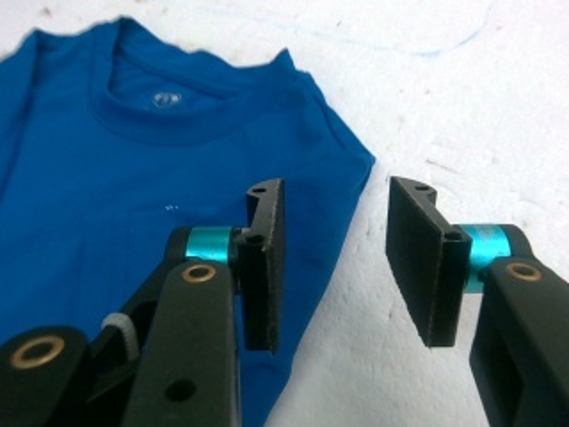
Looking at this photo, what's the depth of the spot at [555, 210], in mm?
around 143 mm
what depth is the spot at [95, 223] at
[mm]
around 175 mm
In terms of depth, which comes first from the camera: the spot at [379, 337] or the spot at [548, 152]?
the spot at [379, 337]
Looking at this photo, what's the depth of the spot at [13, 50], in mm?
around 273 mm
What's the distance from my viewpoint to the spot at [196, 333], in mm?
around 58 mm
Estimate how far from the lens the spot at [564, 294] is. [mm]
around 63 mm
